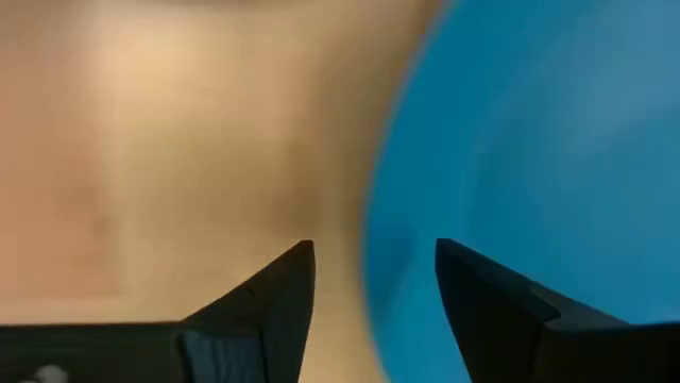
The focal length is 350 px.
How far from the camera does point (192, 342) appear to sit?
3.7 centimetres

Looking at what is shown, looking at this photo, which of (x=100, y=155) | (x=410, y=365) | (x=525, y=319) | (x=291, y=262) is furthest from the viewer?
(x=410, y=365)

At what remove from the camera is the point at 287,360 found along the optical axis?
7.4 centimetres

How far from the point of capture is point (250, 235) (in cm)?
12.4

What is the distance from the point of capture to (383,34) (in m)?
0.11

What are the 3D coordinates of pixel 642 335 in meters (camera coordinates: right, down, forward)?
(0.036, 0.017, 0.041)

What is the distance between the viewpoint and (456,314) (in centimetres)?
9.1

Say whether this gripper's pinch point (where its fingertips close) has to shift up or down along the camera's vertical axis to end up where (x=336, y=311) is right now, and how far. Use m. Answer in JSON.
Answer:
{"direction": "down", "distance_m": 0.028}

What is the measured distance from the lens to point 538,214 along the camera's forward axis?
0.423 ft

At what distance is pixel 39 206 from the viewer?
0.11m

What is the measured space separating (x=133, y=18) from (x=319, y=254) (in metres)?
0.09

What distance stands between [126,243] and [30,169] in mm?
35

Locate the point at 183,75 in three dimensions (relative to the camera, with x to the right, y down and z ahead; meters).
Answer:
(-0.049, -0.037, 0.105)

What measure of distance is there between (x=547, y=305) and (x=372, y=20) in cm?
9.2

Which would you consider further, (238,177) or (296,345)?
(238,177)

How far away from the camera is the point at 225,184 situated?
4.60 inches

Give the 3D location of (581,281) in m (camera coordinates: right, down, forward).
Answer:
(0.101, 0.036, 0.144)

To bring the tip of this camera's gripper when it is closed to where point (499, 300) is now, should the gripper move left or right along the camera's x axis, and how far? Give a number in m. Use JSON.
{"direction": "right", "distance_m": 0.022}

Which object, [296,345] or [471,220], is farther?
[471,220]

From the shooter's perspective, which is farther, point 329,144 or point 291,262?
point 329,144

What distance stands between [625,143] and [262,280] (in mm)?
137

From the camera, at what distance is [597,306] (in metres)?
0.15

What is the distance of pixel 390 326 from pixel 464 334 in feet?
0.14

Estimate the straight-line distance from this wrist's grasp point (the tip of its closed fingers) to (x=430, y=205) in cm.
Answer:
2.5

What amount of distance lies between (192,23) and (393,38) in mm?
61

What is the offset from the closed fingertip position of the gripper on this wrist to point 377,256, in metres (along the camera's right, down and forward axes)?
(0.001, 0.002, 0.006)

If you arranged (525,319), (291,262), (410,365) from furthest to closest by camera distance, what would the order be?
(410,365) → (291,262) → (525,319)
